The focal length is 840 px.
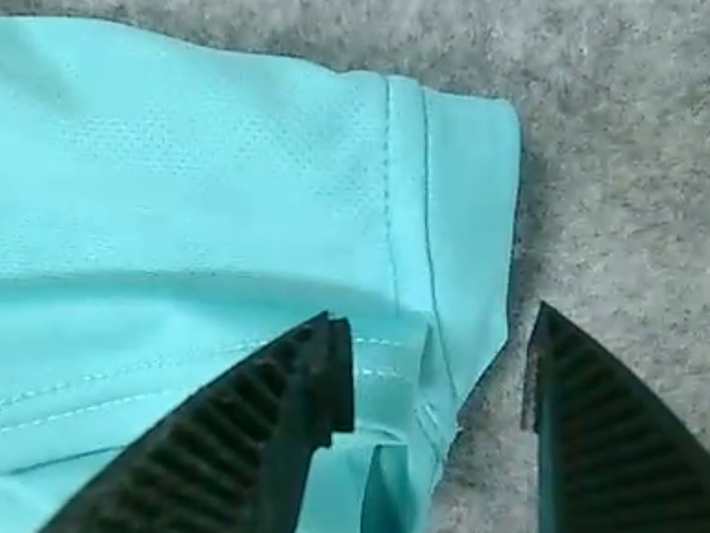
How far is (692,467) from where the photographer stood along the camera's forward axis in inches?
3.80

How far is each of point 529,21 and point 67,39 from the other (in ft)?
0.320

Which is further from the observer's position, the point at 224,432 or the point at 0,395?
the point at 0,395

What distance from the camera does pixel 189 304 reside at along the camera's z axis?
0.582 feet

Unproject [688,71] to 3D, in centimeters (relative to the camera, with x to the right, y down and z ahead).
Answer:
(7.5, -4.4, 18.4)

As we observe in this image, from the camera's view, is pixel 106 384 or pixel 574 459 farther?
pixel 106 384

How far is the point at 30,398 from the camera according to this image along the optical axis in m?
0.183

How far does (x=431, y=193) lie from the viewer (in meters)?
0.167

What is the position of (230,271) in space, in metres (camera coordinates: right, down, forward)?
(-0.026, 0.001, 0.177)

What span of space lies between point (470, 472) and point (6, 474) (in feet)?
0.346

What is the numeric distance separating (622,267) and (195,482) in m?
0.130

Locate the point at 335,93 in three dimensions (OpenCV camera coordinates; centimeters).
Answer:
(-0.4, -3.5, 16.9)

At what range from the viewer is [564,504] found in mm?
93

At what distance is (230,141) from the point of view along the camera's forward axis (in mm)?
170

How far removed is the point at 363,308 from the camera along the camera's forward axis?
0.174 metres

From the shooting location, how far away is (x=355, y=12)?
7.15 inches

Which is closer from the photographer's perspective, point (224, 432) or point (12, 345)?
point (224, 432)

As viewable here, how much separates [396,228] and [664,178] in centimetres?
6.8

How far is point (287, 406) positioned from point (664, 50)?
0.406ft

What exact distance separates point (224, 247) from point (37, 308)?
0.136ft

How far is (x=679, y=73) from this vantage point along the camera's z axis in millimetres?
184
